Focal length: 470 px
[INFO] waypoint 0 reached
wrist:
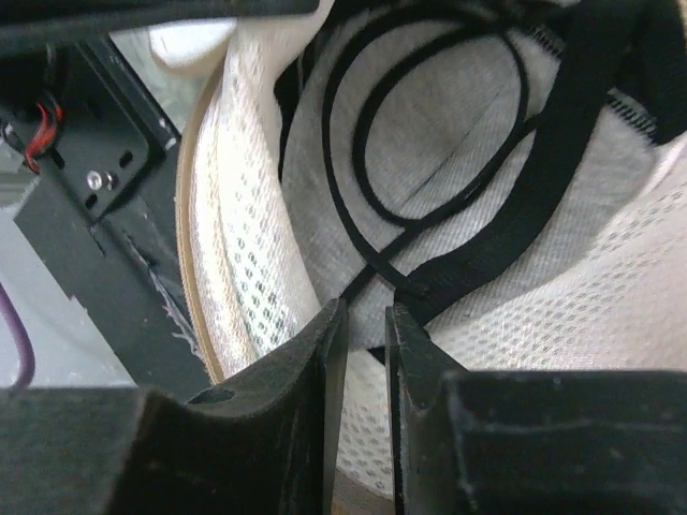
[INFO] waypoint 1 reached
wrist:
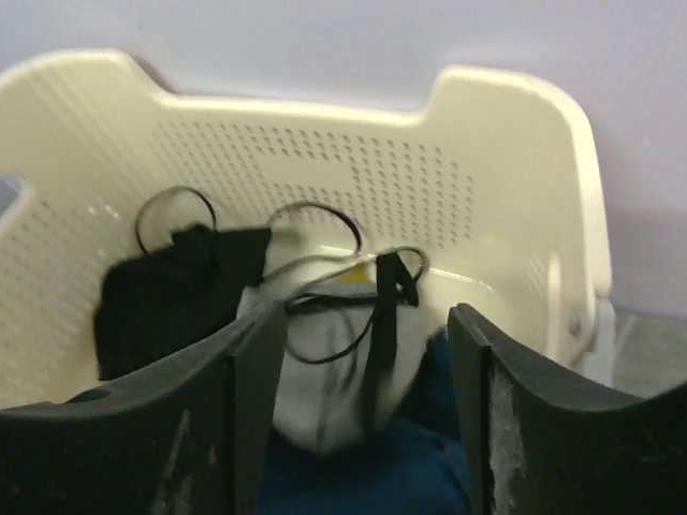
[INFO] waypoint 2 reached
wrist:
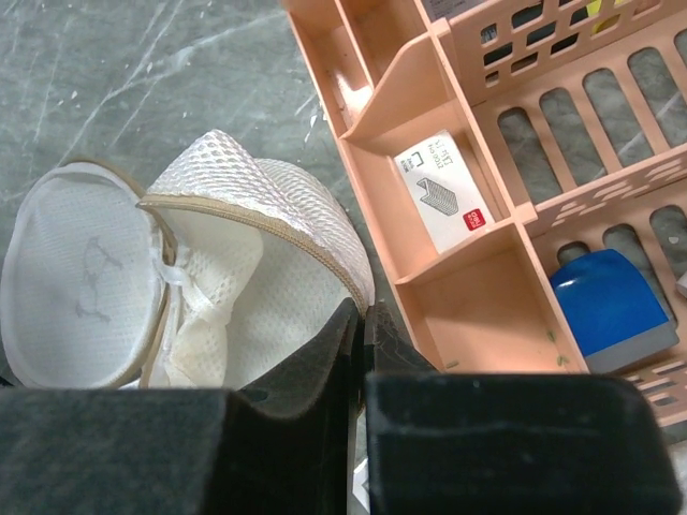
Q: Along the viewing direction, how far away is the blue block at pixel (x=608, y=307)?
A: 20.4 centimetres.
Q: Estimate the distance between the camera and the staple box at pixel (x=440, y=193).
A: 21.6 centimetres.
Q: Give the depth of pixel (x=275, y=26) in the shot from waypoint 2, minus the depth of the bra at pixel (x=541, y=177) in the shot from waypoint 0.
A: 13.5 centimetres.
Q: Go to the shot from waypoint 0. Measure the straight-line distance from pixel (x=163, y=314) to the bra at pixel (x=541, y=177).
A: 21.2 centimetres.
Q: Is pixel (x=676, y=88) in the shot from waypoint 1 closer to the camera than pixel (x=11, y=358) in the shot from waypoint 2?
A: Yes.
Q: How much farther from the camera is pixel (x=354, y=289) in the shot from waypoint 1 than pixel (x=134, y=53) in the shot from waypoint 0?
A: 7.2 centimetres.
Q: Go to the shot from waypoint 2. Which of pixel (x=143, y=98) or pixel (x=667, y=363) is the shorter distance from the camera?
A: Pixel (x=667, y=363).
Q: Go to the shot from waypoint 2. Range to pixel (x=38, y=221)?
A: 34.1 centimetres.
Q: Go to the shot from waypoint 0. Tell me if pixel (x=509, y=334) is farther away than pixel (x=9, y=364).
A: No.
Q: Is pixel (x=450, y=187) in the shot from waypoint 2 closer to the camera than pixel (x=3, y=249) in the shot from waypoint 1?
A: Yes.
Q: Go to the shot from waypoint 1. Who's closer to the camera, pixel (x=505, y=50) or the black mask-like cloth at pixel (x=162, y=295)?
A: Pixel (x=505, y=50).
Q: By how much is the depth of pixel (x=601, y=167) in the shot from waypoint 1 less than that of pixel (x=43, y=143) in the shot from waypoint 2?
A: 10.0 centimetres.
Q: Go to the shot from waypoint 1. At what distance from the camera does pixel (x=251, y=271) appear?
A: 37.7 centimetres.
